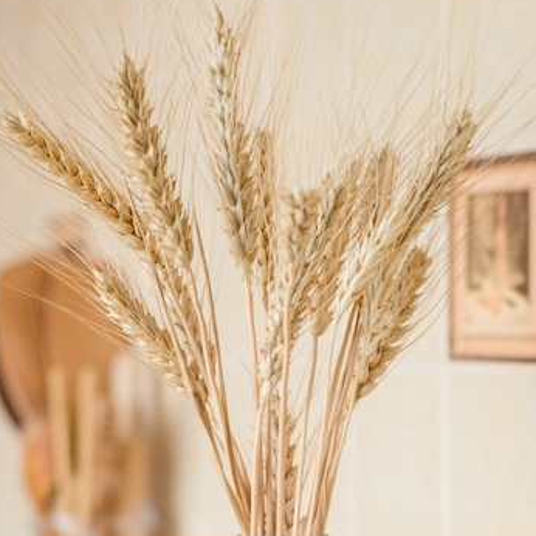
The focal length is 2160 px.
Question: How long is the wheat spikelet at pixel (233, 144) physically? Report lengths in millimetres.
Answer: 105mm

Question: how wide the wheat spikelet at pixel (233, 144) is? Report lengths in millimetres.
Answer: 14mm

